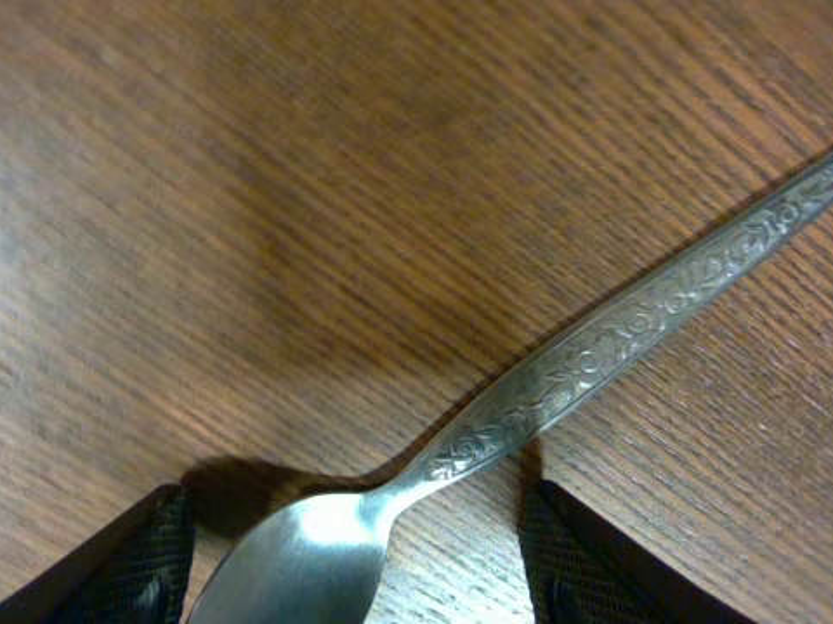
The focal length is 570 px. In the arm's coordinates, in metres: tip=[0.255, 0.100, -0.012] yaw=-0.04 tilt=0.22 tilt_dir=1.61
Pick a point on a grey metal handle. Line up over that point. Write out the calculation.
Grey metal handle: pixel (589, 354)
Going straight down, the gripper lands at: (355, 512)
Gap right in the picture ≈ 0.037 m
Gap up in the picture ≈ 0.028 m
Picture right, in the arm's axes = (cos(yaw), sin(yaw)) = (cos(-0.04), sin(-0.04)) = (0.999, -0.040)
Picture up, in the arm's axes = (-sin(yaw), cos(yaw)) = (0.040, 0.999)
Move = gap right × picture right + gap up × picture up = 0.037 × (0.999, -0.040) + 0.028 × (0.040, 0.999) = (0.038, 0.026) m
Goal = tip + move = (0.255, 0.100) + (0.038, 0.026) = (0.293, 0.126) m
Length of the move = √(0.038² + 0.026²) = 0.046 m
Lined up already (within 0.02 m)? 0.046 ≥ 0.02, so no
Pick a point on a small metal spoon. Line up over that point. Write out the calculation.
Small metal spoon: pixel (299, 572)
Going straight down, the gripper lands at: (355, 512)
Gap right in the picture ≈ -0.010 m
Gap up in the picture ≈ -0.009 m
Picture right, in the arm's axes = (cos(yaw), sin(yaw)) = (cos(-0.04), sin(-0.04)) = (0.999, -0.040)
Picture up, in the arm's axes = (-sin(yaw), cos(yaw)) = (0.040, 0.999)
Move = gap right × picture right + gap up × picture up = -0.010 × (0.999, -0.040) + (-0.009) × (0.040, 0.999) = (-0.010, -0.009) m
Goal = tip + move = (0.255, 0.100) + (-0.010, -0.009) = (0.245, 0.091) m
Length of the move = √((-0.010)² + (-0.009)²) = 0.013 m
Lined up already (within 0.02 m)? 0.013 < 0.02, so yes
